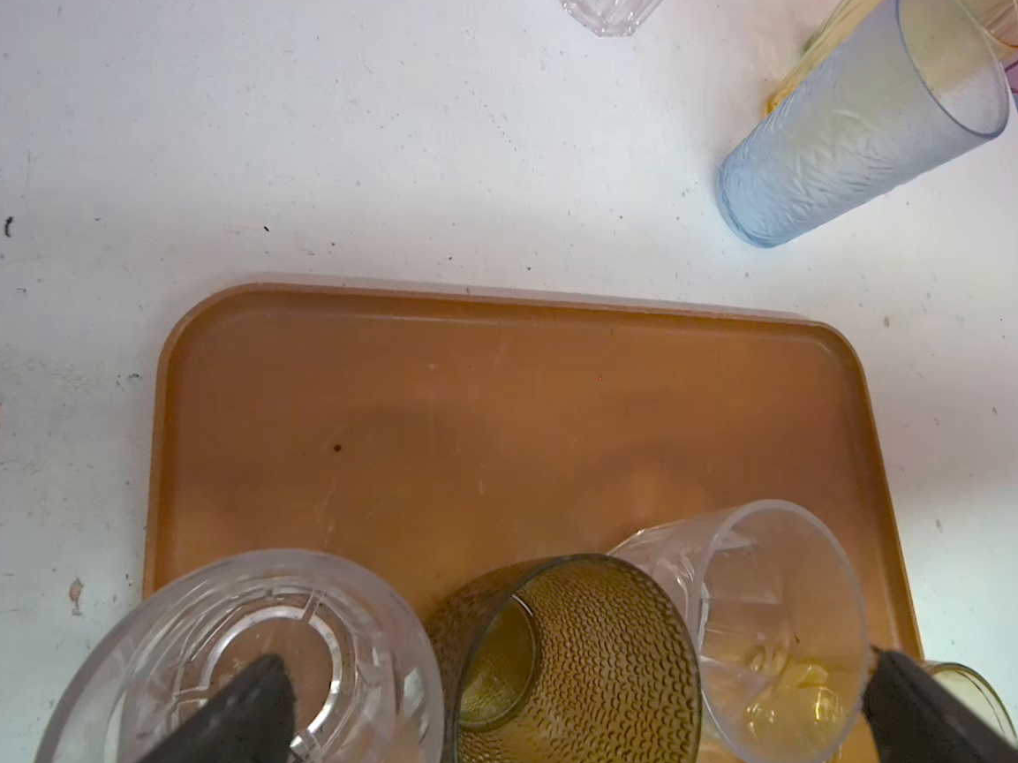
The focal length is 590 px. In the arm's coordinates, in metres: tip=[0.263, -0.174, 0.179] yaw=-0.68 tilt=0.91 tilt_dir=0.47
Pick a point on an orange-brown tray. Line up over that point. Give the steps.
Orange-brown tray: pixel (506, 402)
Going straight down, the gripper lands at: (452, 655)
Error right in the image ≈ 0.049 m
Error up in the image ≈ 0.090 m
Image right, in the arm's axes = (cos(yaw), sin(yaw)) = (cos(-0.68), sin(-0.68)) = (0.778, -0.629)
Image up, in the arm's axes = (-sin(yaw), cos(yaw)) = (0.629, 0.778)
Move = error right × image right + error up × image up = 0.049 × (0.778, -0.629) + 0.090 × (0.629, 0.778) = (0.095, 0.039) m
Target = tip + move = (0.263, -0.174) + (0.095, 0.039) = (0.358, -0.135) m
Length of the move = √(0.095² + 0.039²) = 0.103 m
Lined up before moving (within 0.02 m)? 0.103 ≥ 0.02, so no
